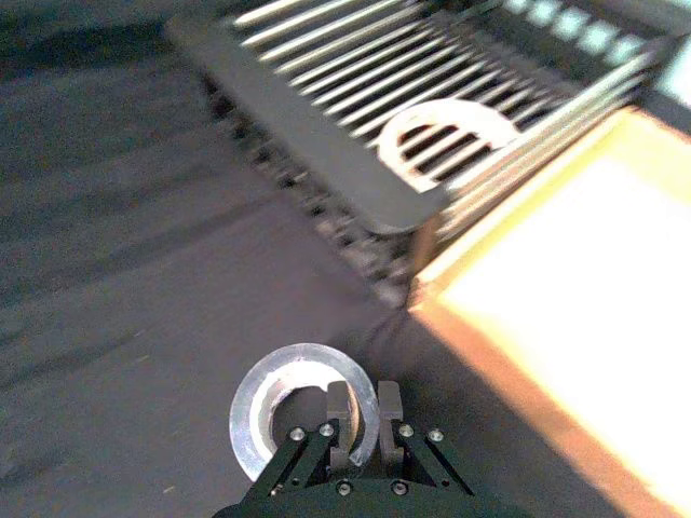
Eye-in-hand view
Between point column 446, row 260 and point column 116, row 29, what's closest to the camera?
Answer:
I'd say point column 446, row 260.
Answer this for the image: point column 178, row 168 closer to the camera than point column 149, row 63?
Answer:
Yes
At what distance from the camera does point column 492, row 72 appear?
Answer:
That's 13.7 in.
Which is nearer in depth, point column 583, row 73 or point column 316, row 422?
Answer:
The nearer one is point column 316, row 422.
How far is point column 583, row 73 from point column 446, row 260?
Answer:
Roughly 8.5 in.
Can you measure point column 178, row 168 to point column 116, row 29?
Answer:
Somewhere around 8.7 in.
